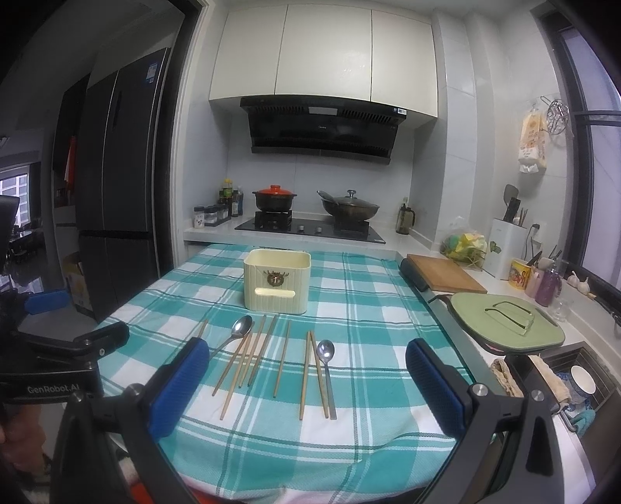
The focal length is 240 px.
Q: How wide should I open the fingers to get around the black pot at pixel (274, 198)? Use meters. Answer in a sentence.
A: The estimated width of the black pot at pixel (274, 198) is 0.200 m.
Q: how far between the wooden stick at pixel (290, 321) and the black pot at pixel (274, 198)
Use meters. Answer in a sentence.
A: The Euclidean distance from the wooden stick at pixel (290, 321) to the black pot at pixel (274, 198) measures 0.826 m.
